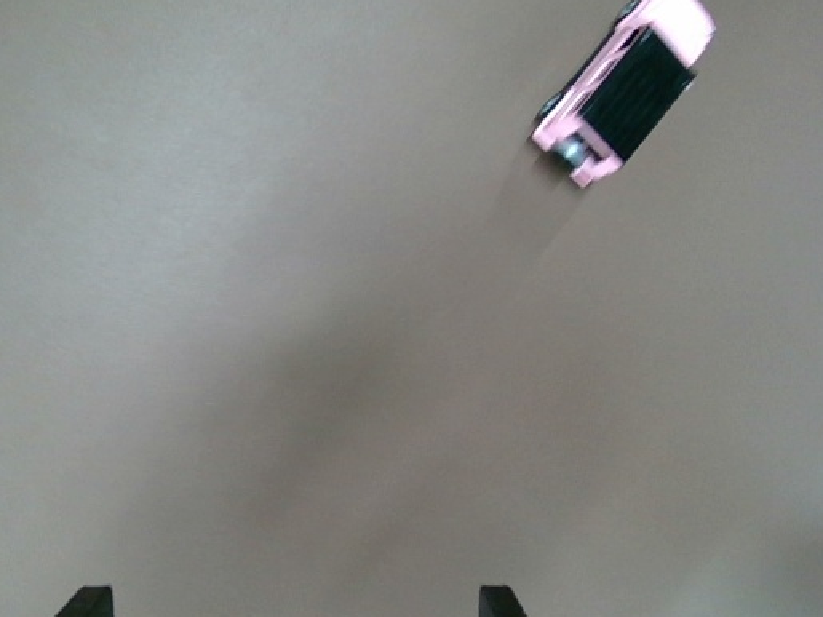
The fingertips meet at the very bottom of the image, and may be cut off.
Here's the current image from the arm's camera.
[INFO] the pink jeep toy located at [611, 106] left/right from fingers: Right 17 centimeters
